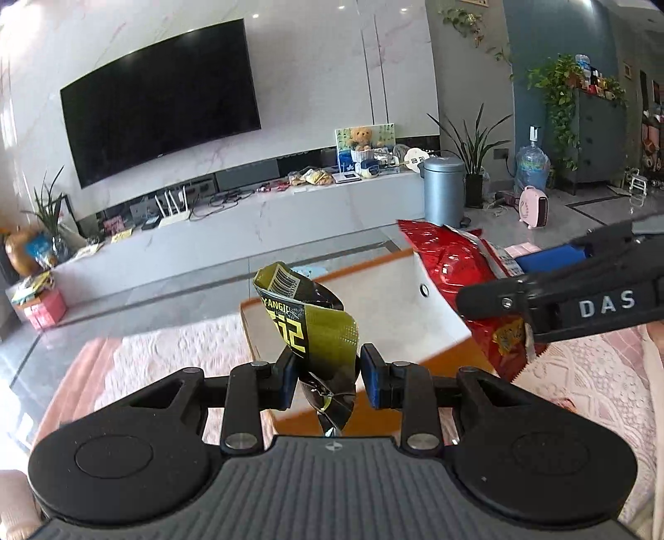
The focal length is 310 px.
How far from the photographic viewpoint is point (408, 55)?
155.1 cm

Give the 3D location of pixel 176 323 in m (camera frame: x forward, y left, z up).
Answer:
(1.264, 0.710, -0.209)

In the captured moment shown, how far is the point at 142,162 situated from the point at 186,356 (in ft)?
4.855

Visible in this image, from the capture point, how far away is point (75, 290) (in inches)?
57.47

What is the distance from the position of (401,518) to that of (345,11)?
206.9cm

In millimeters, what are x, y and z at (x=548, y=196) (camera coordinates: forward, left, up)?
(2031, -1760, 664)

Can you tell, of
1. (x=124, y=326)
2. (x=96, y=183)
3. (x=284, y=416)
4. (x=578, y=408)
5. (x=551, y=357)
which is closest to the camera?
(x=284, y=416)

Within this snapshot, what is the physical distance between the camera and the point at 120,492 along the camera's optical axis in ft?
0.121

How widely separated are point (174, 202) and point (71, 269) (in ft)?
2.667

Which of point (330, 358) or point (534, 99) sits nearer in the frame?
point (330, 358)

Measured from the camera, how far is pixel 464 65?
1649 millimetres

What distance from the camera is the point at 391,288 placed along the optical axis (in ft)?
1.643

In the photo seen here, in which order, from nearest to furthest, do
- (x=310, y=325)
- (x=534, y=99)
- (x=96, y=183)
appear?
(x=310, y=325)
(x=96, y=183)
(x=534, y=99)

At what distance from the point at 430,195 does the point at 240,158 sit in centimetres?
110.8

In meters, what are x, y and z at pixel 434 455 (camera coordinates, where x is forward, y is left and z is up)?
(0.056, -0.022, -0.038)

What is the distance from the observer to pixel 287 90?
1.518m

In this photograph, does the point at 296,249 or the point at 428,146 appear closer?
the point at 296,249

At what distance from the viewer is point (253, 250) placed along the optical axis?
1.693 m

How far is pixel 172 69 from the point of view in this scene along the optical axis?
120.9 centimetres

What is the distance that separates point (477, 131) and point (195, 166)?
1.734 meters

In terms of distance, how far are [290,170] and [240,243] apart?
55.6 cm

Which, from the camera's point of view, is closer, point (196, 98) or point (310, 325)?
point (310, 325)

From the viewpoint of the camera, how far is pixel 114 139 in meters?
1.296
